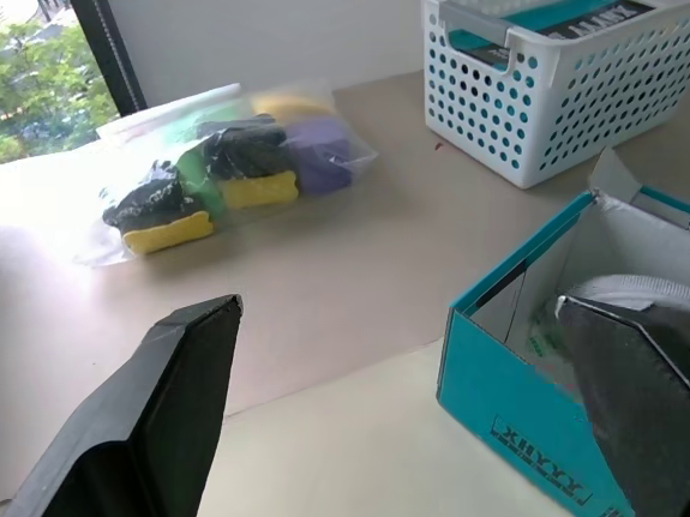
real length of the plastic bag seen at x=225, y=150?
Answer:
~22.5 centimeters
